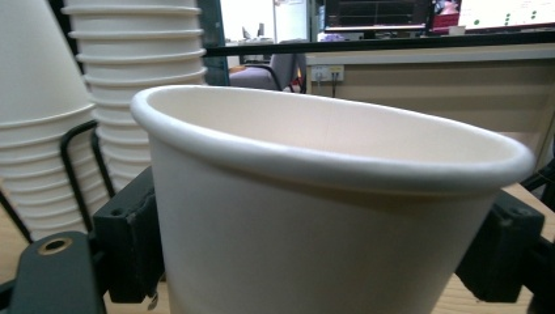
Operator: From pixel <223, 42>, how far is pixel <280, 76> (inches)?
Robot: 61.0
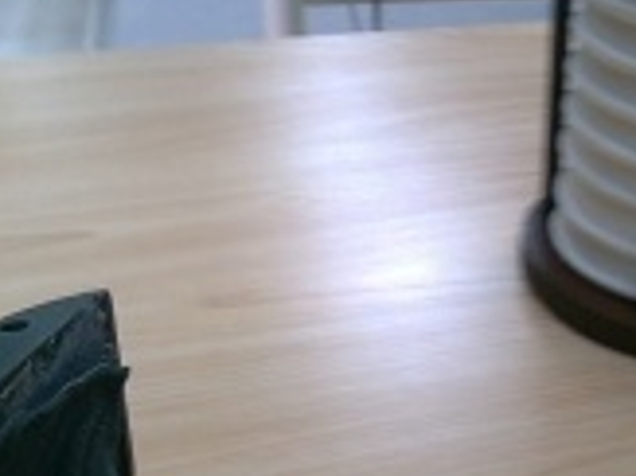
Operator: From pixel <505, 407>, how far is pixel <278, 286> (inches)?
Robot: 3.6
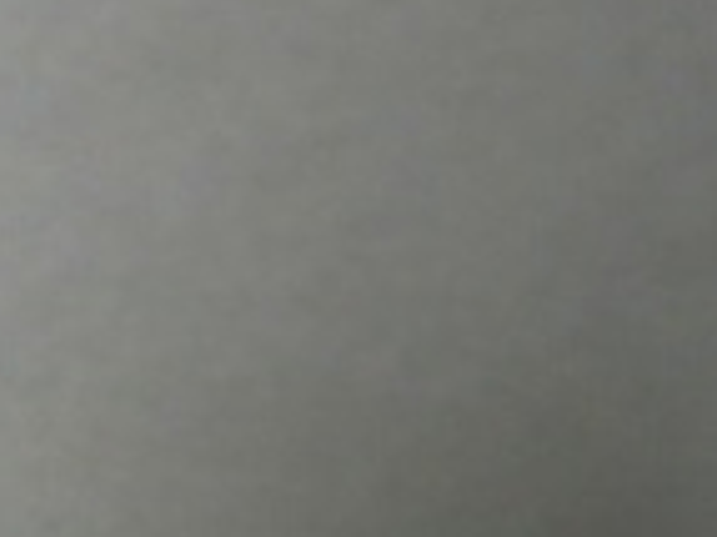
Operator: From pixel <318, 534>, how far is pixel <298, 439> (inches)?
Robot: 0.2
